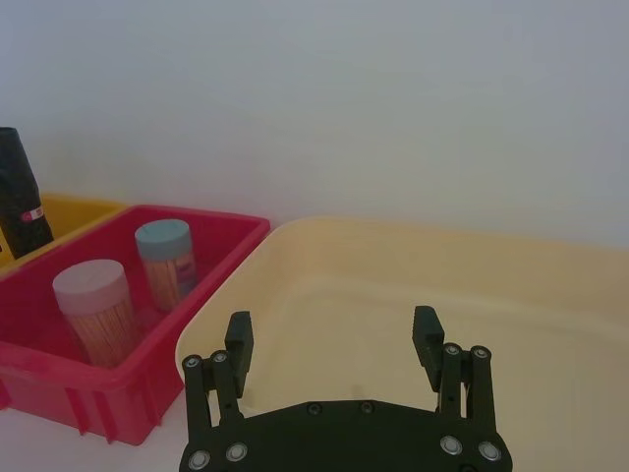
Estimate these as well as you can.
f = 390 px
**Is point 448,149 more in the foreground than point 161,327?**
no

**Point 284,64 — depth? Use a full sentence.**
In camera coordinates, point 284,64 has a depth of 14.4 inches.

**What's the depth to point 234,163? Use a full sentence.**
Measured from the camera, point 234,163 is 17.1 inches away.

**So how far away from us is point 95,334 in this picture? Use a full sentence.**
From the lens, point 95,334 is about 11.6 inches away.

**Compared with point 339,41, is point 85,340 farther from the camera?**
no

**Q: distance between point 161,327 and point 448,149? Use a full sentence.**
The 3D distance between point 161,327 and point 448,149 comes to 11.1 inches.

